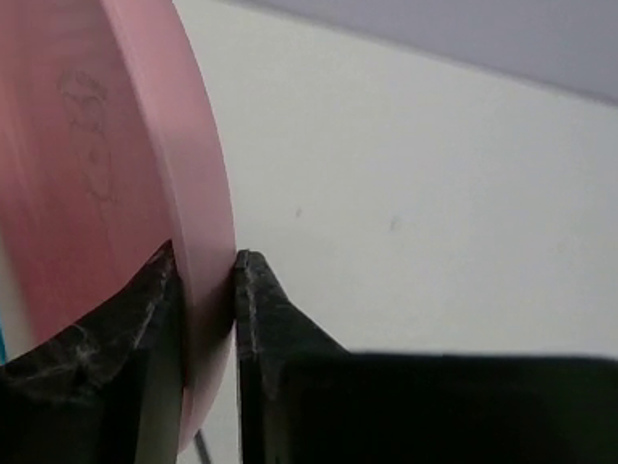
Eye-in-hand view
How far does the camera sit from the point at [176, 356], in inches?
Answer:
5 inches
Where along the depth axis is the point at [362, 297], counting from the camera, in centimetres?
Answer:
45 centimetres
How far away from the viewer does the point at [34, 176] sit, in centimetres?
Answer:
20 centimetres
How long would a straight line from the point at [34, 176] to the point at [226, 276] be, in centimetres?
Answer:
11 centimetres
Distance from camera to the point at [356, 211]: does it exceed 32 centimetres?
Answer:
yes
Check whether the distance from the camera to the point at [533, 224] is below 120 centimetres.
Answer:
yes
